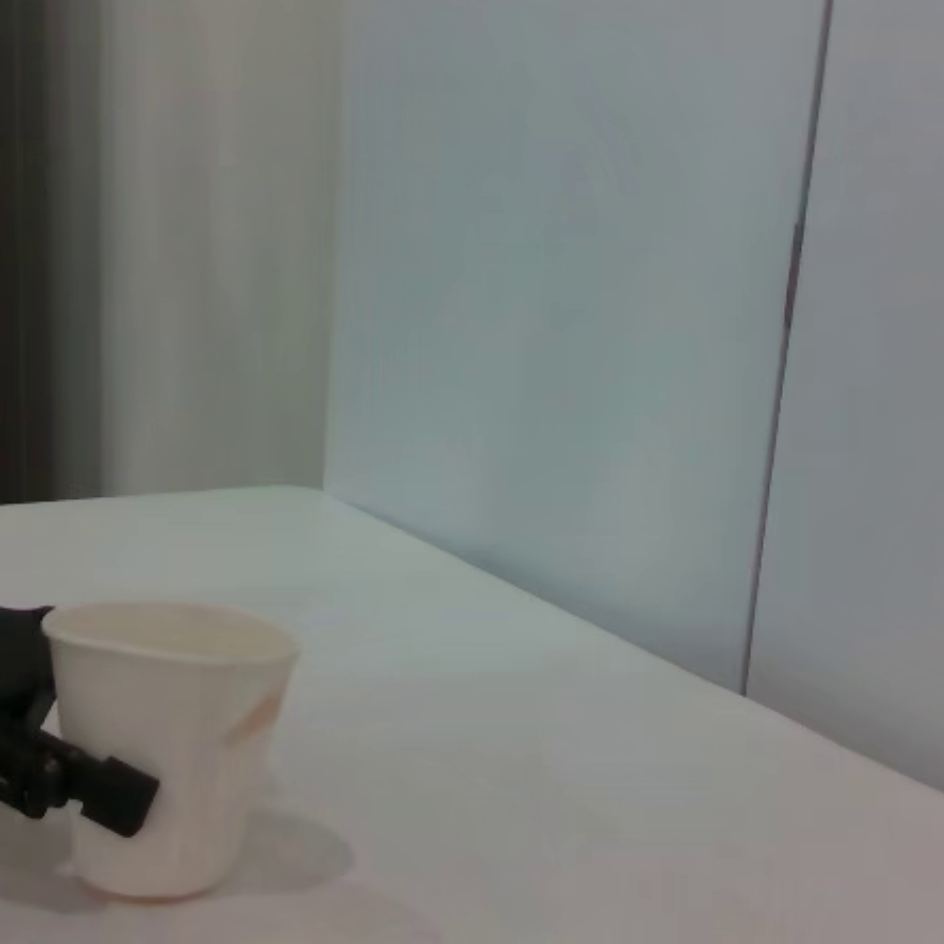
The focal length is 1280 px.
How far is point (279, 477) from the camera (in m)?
1.174
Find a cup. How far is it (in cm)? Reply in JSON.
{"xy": [169, 740], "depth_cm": 39.7}
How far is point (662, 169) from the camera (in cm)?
60.9
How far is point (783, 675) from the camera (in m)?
0.579
